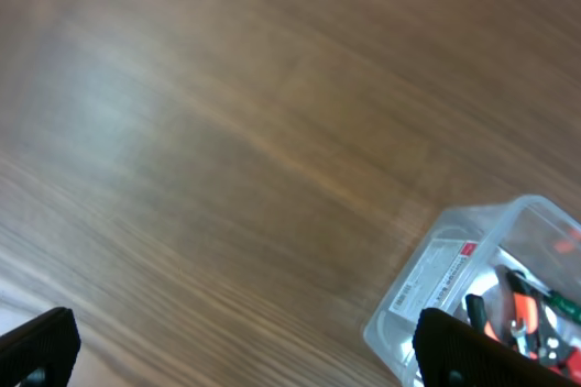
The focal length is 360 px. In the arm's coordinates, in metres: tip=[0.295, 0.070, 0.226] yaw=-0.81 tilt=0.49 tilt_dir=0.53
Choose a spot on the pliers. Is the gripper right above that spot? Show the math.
Pliers: pixel (536, 340)
Going straight down, the gripper lands at: (217, 241)
Gap right in the picture: about 0.326 m
Gap up in the picture: about -0.101 m
Picture right, in the arm's axes = (cos(yaw), sin(yaw)) = (cos(-0.81), sin(-0.81)) = (0.689, -0.724)
Picture up, in the arm's axes = (-sin(yaw), cos(yaw)) = (0.724, 0.689)
Move = gap right * picture right + gap up * picture up = 0.326 * (0.689, -0.724) + (-0.101) * (0.724, 0.689) = (0.151, -0.306) m
Goal = tip + move = (0.295, 0.070) + (0.151, -0.306) = (0.446, -0.236) m
Distance to move = sqrt(0.151^2 + (-0.306)^2) = 0.341 m
Lined up (within 0.02 m)? 0.341 >= 0.02, so no
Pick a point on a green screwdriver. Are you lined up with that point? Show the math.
Green screwdriver: pixel (574, 312)
Going straight down, the gripper lands at: (217, 241)
Gap right in the picture: about 0.362 m
Gap up in the picture: about -0.071 m
Picture right, in the arm's axes = (cos(yaw), sin(yaw)) = (cos(-0.81), sin(-0.81)) = (0.689, -0.724)
Picture up, in the arm's axes = (-sin(yaw), cos(yaw)) = (0.724, 0.689)
Move = gap right * picture right + gap up * picture up = 0.362 * (0.689, -0.724) + (-0.071) * (0.724, 0.689) = (0.198, -0.311) m
Goal = tip + move = (0.295, 0.070) + (0.198, -0.311) = (0.493, -0.241) m
Distance to move = sqrt(0.198^2 + (-0.311)^2) = 0.369 m
Lined up (within 0.02 m)? 0.369 >= 0.02, so no
